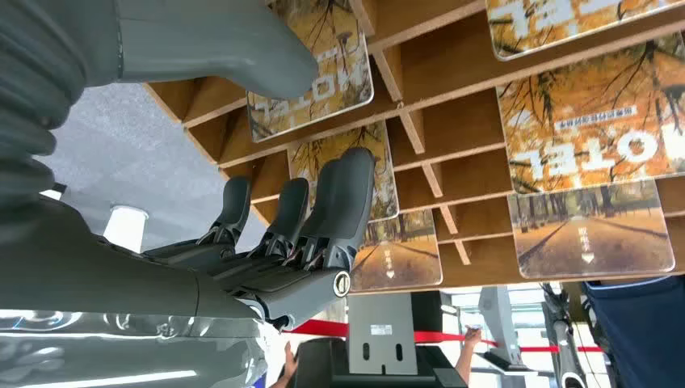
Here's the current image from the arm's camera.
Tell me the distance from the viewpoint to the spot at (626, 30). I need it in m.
~0.111m

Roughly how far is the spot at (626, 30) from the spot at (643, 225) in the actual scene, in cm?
~9.3cm

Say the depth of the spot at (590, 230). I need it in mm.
~169mm

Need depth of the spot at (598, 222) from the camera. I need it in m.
~0.167m

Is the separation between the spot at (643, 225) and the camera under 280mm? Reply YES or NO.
YES

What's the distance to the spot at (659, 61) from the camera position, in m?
~0.126m

